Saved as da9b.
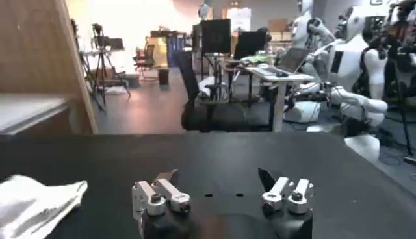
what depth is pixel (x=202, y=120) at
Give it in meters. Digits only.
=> 1.64
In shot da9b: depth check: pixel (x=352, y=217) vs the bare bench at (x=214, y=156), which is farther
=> bare bench at (x=214, y=156)
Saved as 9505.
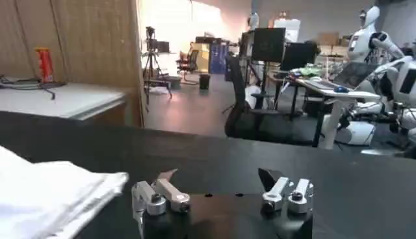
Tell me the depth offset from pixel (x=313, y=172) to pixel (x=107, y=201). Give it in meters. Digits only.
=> -0.13
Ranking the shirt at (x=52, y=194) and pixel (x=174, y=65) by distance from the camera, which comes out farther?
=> pixel (x=174, y=65)
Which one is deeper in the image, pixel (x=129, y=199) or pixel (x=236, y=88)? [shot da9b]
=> pixel (x=236, y=88)
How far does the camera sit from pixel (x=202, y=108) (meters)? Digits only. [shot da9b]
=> 1.67
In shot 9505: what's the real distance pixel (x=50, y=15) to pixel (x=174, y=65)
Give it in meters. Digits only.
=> 5.21
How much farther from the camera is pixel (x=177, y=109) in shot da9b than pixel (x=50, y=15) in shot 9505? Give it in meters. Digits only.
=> 2.19
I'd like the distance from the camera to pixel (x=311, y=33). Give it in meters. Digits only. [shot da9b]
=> 2.47
